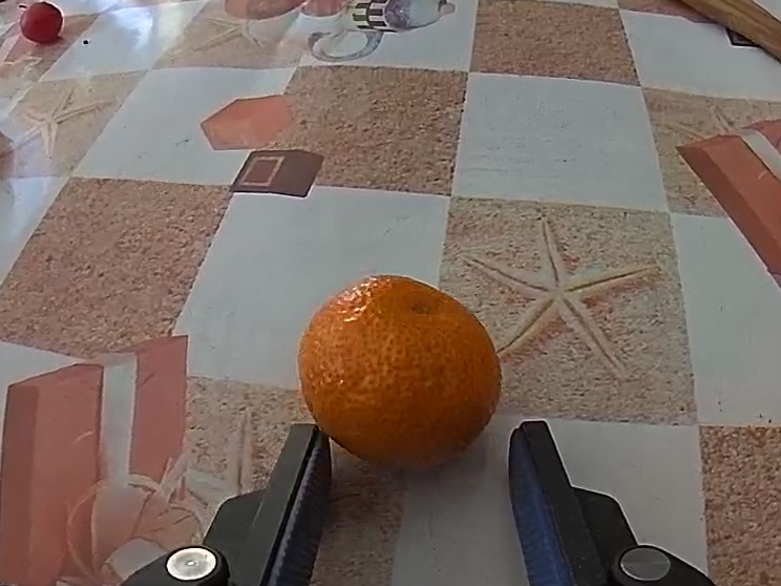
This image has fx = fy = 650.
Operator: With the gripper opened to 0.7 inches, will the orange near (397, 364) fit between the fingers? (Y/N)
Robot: N
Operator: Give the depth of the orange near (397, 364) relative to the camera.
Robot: 4.1 inches
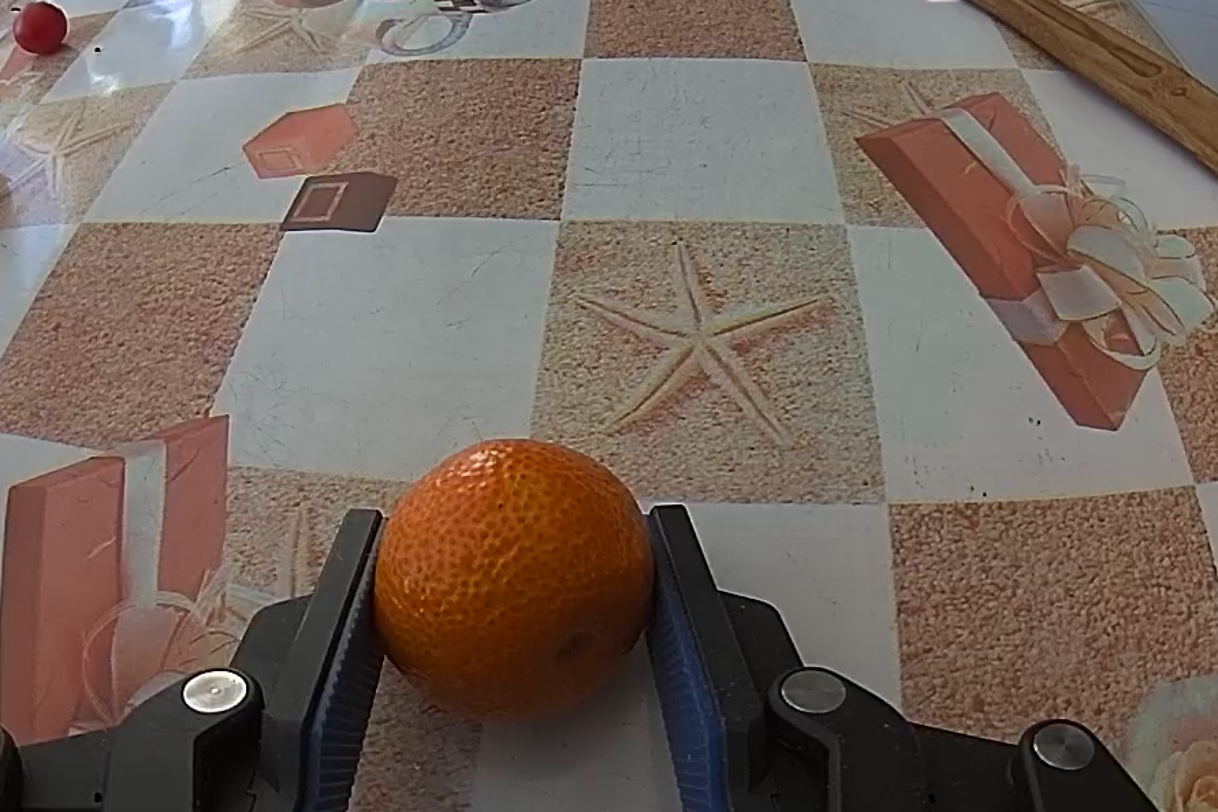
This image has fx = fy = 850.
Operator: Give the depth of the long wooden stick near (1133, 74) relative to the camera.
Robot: 6.9 inches
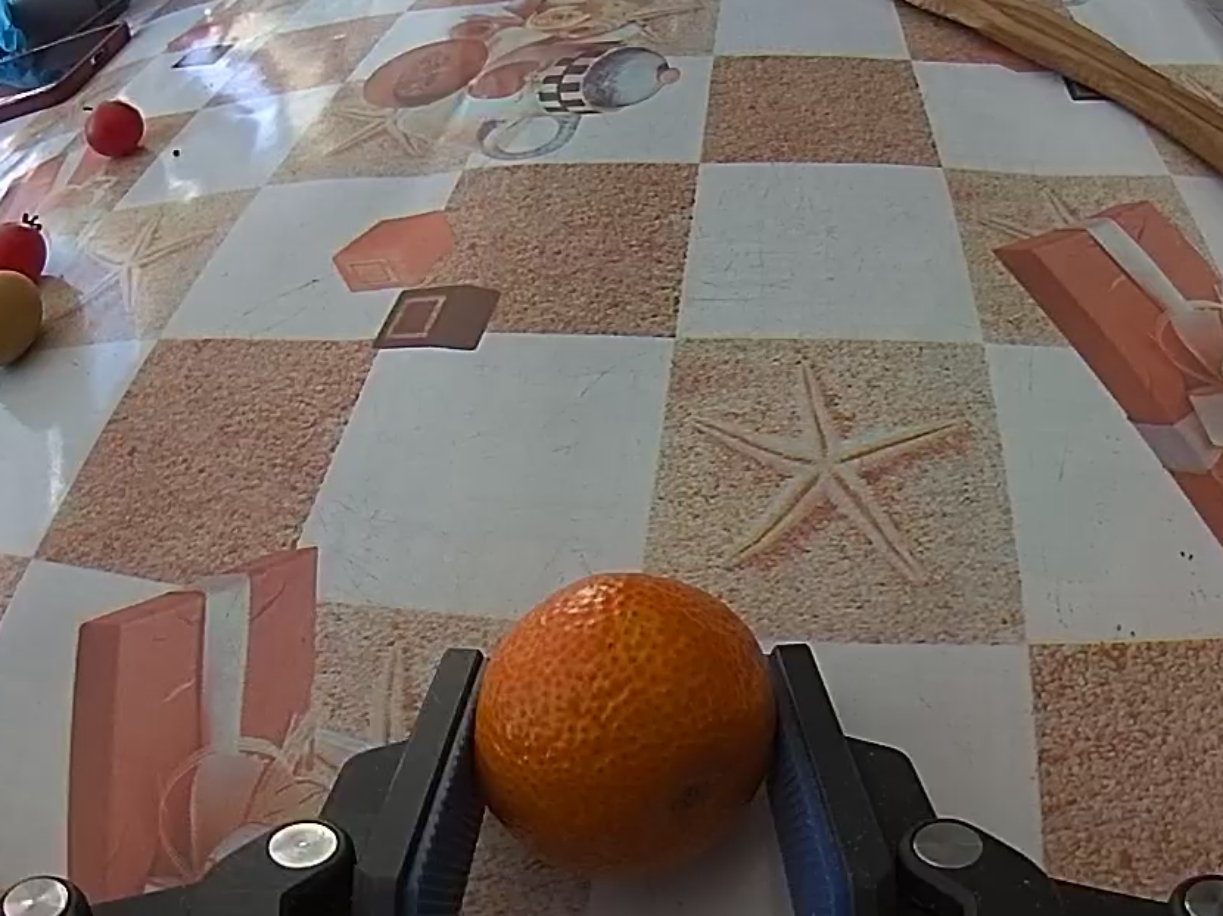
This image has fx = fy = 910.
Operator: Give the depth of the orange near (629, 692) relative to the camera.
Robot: 3.7 inches
